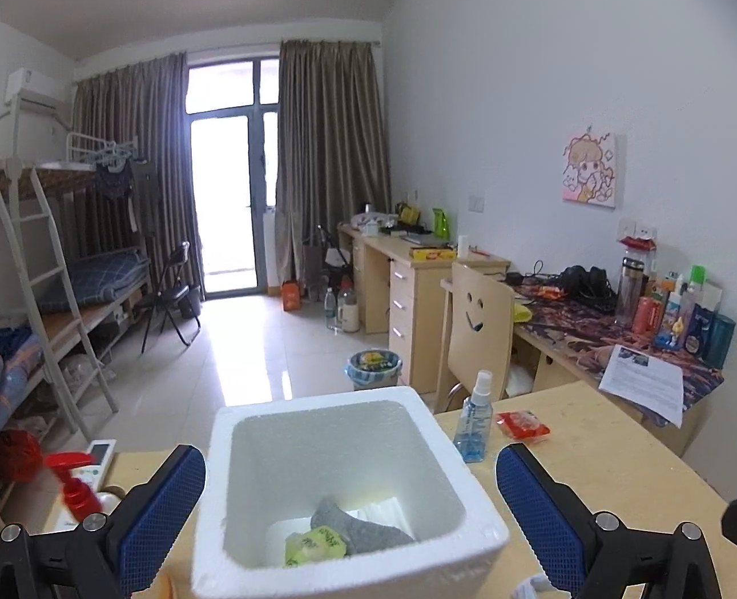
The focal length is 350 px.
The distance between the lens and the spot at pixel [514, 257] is 175 centimeters.
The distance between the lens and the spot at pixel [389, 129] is 335 centimeters.
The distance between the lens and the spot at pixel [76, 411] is 117 centimeters.
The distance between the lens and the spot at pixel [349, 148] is 339 centimeters.
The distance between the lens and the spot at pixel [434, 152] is 252 centimeters.
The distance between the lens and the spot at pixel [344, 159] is 340 centimeters.
